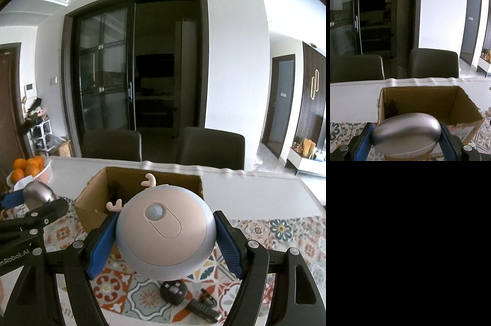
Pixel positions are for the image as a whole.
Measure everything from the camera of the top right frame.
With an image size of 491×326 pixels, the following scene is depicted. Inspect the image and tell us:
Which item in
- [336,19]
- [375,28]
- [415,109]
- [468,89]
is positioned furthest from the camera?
[375,28]

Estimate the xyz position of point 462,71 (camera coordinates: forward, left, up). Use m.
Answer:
(2.665, -1.228, 0.228)

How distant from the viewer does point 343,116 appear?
410 millimetres

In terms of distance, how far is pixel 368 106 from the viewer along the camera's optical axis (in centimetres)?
47.3

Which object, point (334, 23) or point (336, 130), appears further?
point (334, 23)

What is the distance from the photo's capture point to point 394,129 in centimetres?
8.9

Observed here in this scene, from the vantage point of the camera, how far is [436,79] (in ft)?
2.27

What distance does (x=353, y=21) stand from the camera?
1238 mm

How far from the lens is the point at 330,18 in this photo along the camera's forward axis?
3.757ft

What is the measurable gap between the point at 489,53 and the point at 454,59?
2117mm

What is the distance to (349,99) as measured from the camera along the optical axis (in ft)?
1.64

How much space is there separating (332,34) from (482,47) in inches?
115.66

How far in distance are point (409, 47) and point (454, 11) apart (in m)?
0.80

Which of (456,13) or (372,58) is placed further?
(456,13)

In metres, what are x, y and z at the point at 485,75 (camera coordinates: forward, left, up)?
(2.440, -1.733, 0.156)

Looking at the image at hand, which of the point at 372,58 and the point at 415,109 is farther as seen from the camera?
the point at 372,58

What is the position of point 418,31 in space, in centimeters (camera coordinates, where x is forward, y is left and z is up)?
(134.5, -10.1, 58.1)

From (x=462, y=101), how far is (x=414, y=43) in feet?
3.94

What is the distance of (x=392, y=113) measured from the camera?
345mm

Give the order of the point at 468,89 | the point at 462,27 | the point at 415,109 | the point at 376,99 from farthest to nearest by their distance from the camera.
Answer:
the point at 462,27, the point at 468,89, the point at 376,99, the point at 415,109

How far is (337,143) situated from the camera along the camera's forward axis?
301 mm

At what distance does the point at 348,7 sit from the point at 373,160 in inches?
61.27
